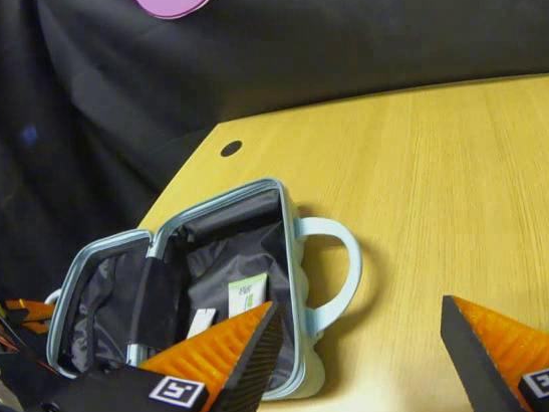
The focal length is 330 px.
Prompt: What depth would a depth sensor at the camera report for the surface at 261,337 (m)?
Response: 0.128 m

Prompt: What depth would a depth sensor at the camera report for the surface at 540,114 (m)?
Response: 0.377 m

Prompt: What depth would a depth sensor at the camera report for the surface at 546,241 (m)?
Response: 0.261 m

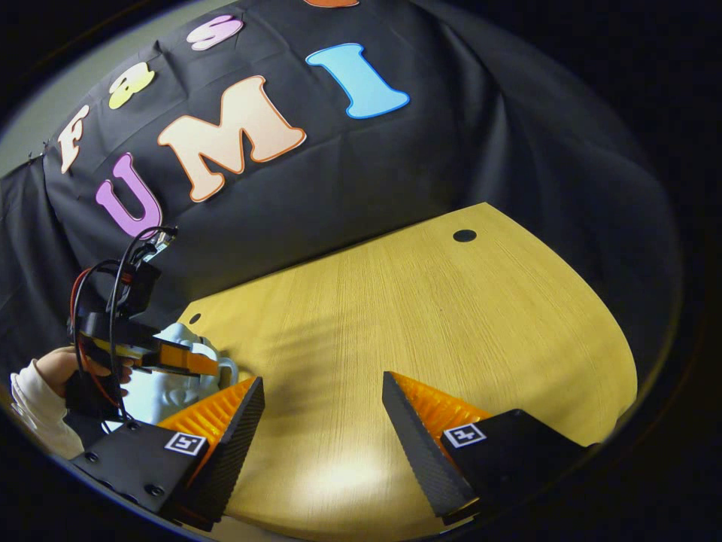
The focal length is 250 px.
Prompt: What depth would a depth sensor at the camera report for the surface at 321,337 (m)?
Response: 0.437 m

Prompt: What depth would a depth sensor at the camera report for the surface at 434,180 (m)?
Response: 0.600 m

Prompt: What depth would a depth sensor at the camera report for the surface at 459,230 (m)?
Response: 0.574 m

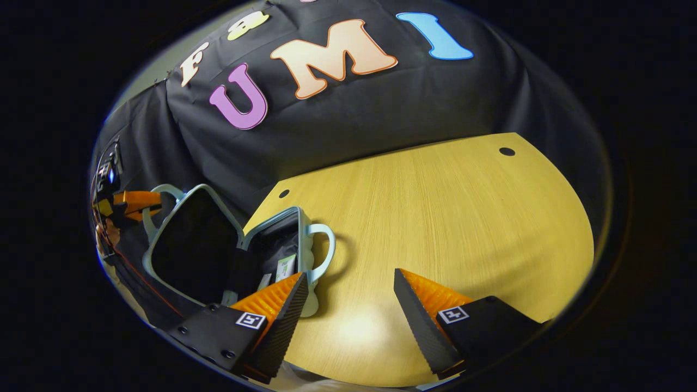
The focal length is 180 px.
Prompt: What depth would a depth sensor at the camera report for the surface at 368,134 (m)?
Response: 0.587 m

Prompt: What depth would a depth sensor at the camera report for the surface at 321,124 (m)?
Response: 0.578 m

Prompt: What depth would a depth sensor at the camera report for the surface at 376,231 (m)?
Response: 0.392 m

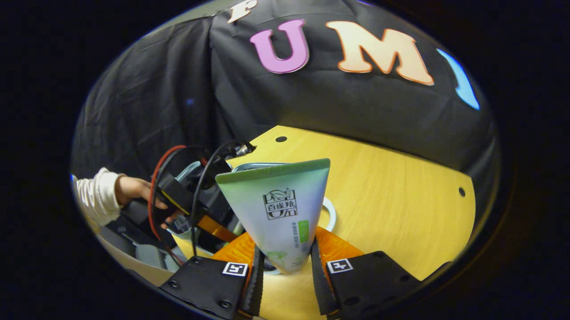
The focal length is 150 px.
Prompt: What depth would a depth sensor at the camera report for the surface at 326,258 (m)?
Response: 0.079 m

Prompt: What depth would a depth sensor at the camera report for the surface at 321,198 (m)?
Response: 0.079 m

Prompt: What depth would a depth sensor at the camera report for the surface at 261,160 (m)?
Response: 0.571 m

